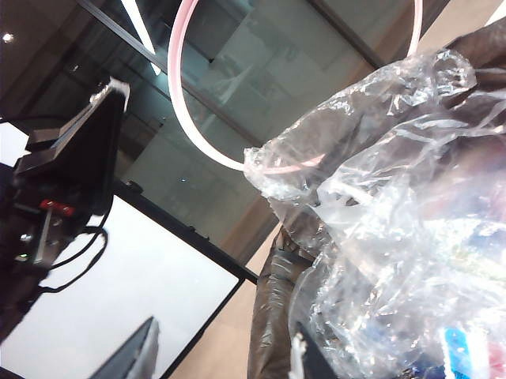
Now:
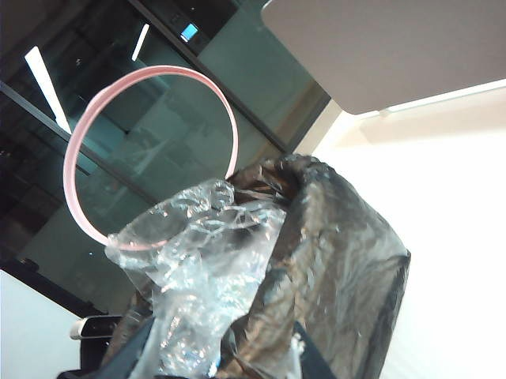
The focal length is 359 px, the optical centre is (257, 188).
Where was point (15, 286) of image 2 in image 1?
[122, 210]
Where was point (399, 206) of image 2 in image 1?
out of view
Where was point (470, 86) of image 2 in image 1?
out of view
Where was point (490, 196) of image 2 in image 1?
out of view
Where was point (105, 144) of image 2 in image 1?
[193, 71]
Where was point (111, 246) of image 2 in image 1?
[250, 167]
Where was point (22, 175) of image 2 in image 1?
hidden
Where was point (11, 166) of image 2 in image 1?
hidden
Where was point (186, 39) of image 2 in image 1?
out of view
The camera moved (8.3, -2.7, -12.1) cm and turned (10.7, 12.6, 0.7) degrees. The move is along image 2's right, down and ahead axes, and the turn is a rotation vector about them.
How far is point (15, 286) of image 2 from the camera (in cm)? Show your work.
Match in image 1: (122, 210)
Lens distortion: small
With the camera's turn undone = (122, 210) rotated by (-10.7, -12.6, -0.7) degrees = (16, 289)
Parallax in y = 289 - 286 = 3 px, too small to triangulate
Depth by eye ≈ 91.1 cm
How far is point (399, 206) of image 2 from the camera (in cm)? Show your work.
Match in image 1: out of view, so can't triangulate
Depth by eye ≈ 56.3 cm
